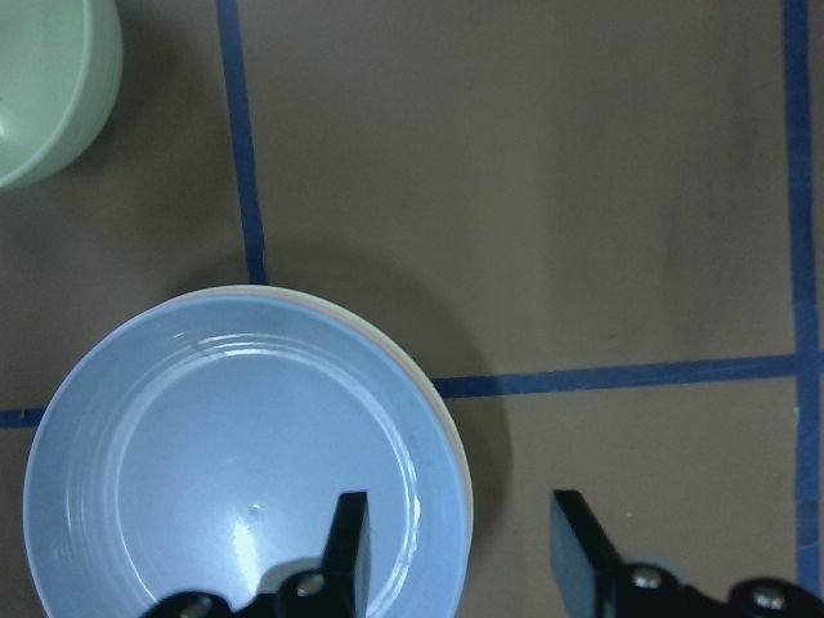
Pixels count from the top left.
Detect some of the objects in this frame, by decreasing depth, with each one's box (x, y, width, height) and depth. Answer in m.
- light blue plate: [24, 286, 449, 332], 0.311 m
- light green bowl: [0, 0, 122, 191], 0.302 m

